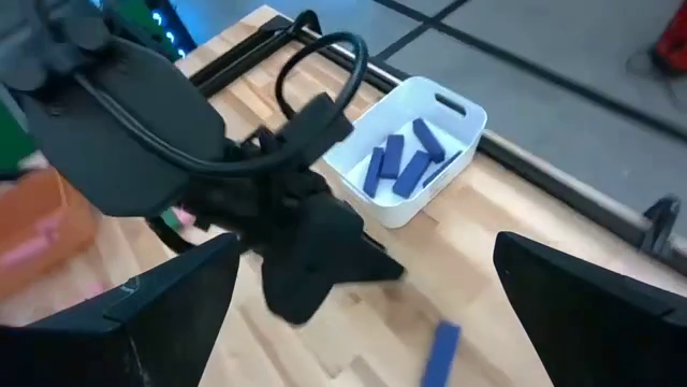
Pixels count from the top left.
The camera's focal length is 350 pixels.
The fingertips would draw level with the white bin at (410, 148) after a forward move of 0.426m.
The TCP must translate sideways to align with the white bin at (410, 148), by 0.094m right.
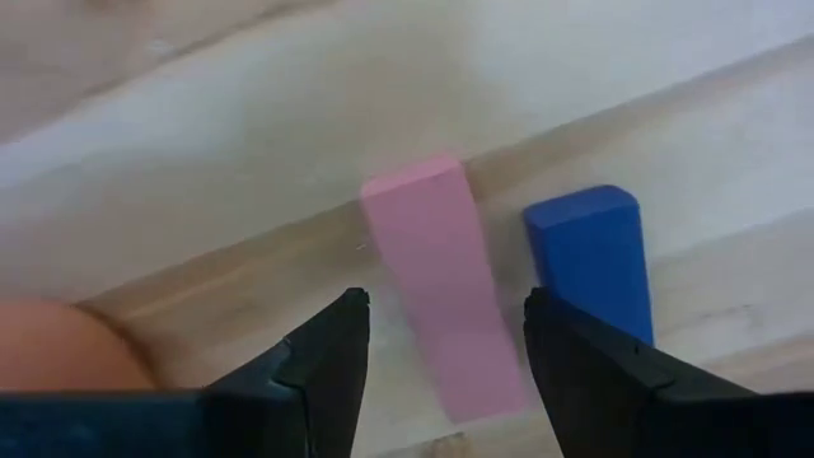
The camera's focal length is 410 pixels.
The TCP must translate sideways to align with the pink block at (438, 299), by 0.003m left.
